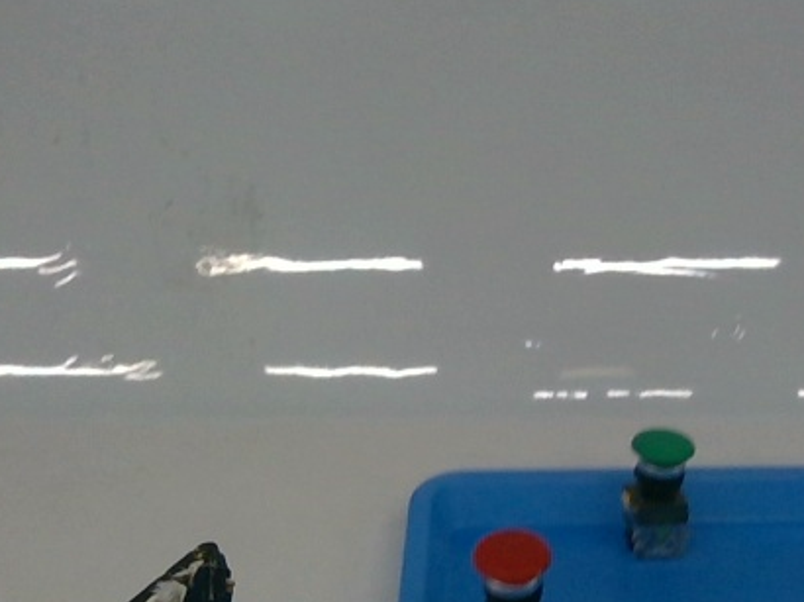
How far off are the gripper fingertips from the green button at pixel (661,448)?
A. 385 millimeters
B. 197 millimeters
C. 52 millimeters
D. 101 millimeters
-> A
How far does the red button at pixel (512,555) sit from the gripper fingertips?
A. 493 millimeters
B. 283 millimeters
-> B
